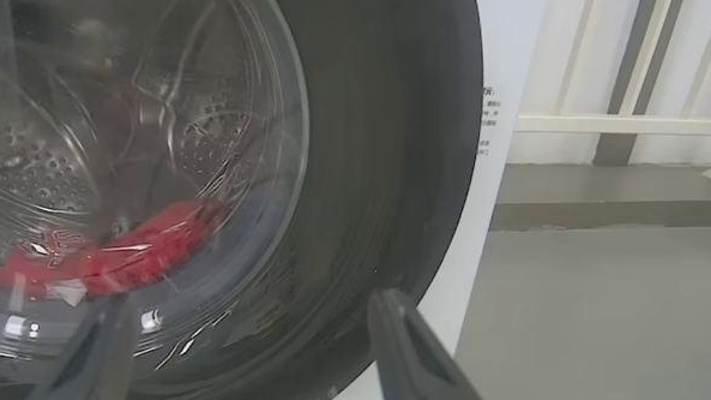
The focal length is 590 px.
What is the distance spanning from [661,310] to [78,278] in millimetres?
1150

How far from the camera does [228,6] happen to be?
0.343 m

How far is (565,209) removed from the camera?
1539 mm

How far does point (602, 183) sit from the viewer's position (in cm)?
168.5

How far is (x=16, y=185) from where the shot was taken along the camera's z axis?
407mm

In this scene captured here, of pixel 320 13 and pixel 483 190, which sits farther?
pixel 483 190

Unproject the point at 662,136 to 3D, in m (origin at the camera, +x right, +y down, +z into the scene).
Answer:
(0.863, -0.173, 1.827)

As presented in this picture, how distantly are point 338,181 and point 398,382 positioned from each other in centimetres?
28.4

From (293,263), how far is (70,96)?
19.6 centimetres

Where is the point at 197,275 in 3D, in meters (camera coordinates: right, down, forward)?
(-0.122, 0.059, 0.436)

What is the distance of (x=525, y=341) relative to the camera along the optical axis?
3.503ft

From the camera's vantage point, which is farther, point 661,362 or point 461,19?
point 661,362

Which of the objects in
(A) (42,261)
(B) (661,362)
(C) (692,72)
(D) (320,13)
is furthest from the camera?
(C) (692,72)

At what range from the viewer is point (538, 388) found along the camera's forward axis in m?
0.949

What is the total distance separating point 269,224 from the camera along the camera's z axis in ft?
1.350

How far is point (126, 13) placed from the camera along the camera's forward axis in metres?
0.352

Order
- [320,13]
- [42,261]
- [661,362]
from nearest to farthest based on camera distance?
[320,13] → [42,261] → [661,362]

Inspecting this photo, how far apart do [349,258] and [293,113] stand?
10.0 centimetres

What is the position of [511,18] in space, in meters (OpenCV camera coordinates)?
(0.096, -0.112, 0.396)

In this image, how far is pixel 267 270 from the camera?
1.317 ft

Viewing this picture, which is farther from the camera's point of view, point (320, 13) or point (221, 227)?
point (221, 227)

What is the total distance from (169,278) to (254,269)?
0.081m

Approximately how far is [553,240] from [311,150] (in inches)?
48.61
